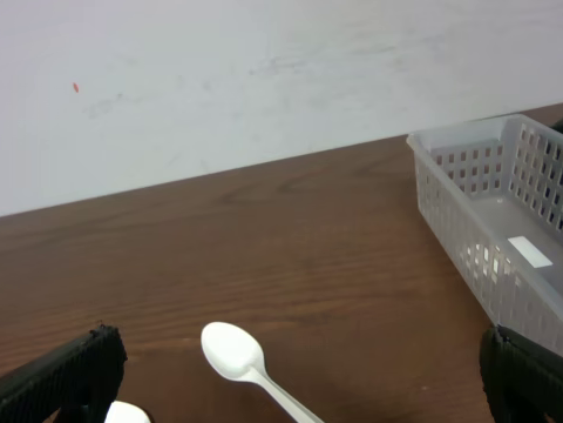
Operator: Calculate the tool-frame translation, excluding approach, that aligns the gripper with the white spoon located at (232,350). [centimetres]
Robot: 5.0 left; 15.6 down
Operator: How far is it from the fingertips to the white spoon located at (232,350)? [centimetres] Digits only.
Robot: 22.2
